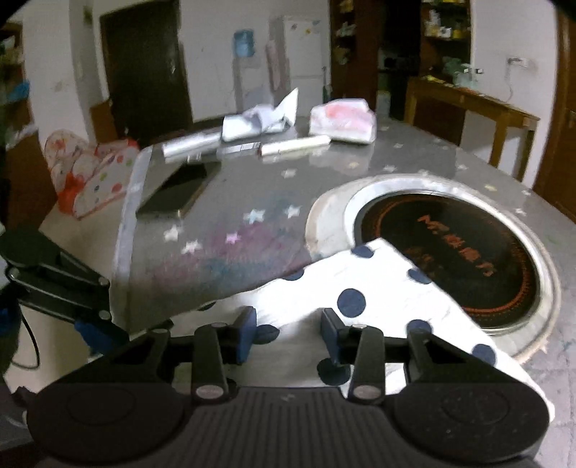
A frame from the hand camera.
the surface at column 158, row 55 depth value	2407 mm
the surface at column 405, row 288 camera range	164 mm
camera proximity the surface at column 151, row 149 vs the surface at column 432, row 100	the surface at column 151, row 149
the surface at column 350, row 194 depth value	333 mm
real distance the surface at column 405, row 288 to the surface at column 151, row 149	626 mm
which farther the surface at column 173, row 272 vs the surface at column 412, row 100	the surface at column 412, row 100
direct distance the surface at column 432, row 100–the surface at column 173, row 272	2753 mm
